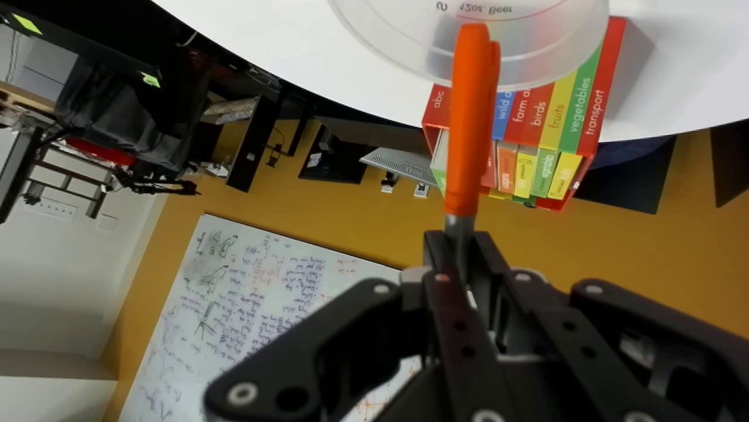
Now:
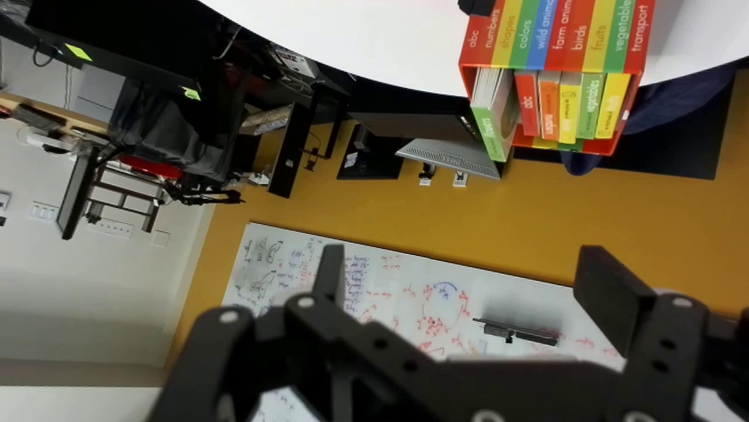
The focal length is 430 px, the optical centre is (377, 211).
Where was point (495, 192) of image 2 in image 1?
hidden
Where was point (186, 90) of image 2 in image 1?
[145, 76]
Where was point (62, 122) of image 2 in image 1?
[3, 96]
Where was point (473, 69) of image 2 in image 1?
[435, 130]
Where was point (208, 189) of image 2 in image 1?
[162, 178]
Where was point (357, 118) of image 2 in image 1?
[323, 122]
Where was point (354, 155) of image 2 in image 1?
[318, 155]
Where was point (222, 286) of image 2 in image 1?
[170, 278]
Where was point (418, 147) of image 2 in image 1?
[382, 156]
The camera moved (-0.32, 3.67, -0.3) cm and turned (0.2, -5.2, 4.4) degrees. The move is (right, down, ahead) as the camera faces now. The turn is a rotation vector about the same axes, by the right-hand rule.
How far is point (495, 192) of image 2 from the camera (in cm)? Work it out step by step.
In image 1: hidden, so can't triangulate
Estimated depth ≈ 198.9 cm
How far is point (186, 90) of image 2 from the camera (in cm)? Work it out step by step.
In image 1: (145, 76)
Lens distortion: small
With the camera's turn undone = (145, 76) rotated by (-0.2, 5.2, -4.4) degrees = (184, 99)
Disparity in y = 99 - 90 = 9 px, too small to triangulate
Estimated depth ≈ 151.2 cm
